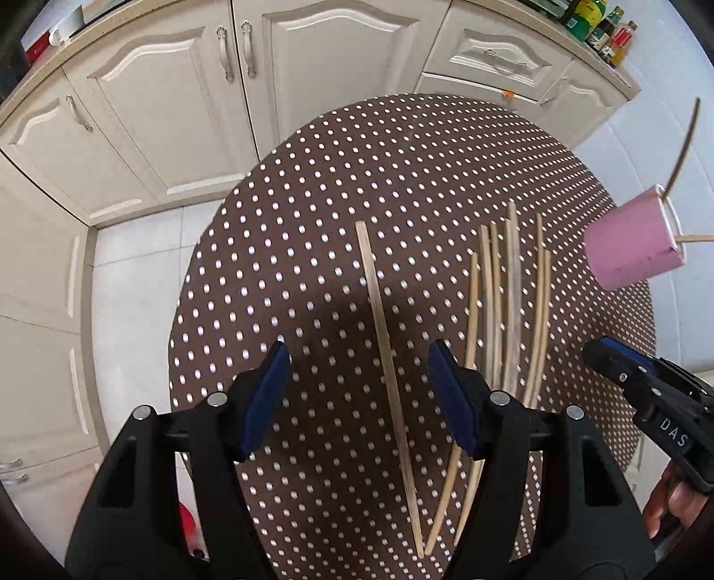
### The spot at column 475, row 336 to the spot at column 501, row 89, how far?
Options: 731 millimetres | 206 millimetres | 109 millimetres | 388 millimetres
731 millimetres

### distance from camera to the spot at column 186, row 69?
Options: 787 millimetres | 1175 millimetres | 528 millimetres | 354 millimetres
354 millimetres

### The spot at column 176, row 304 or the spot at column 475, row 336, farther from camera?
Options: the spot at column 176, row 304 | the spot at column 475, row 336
the spot at column 176, row 304

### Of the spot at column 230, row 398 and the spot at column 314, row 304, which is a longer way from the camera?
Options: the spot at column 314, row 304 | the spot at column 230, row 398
the spot at column 314, row 304

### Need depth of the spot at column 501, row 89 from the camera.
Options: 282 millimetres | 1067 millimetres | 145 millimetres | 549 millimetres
549 millimetres

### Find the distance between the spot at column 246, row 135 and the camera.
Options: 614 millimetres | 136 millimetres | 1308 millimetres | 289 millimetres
614 millimetres

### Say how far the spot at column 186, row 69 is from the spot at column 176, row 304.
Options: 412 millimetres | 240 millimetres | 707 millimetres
707 millimetres

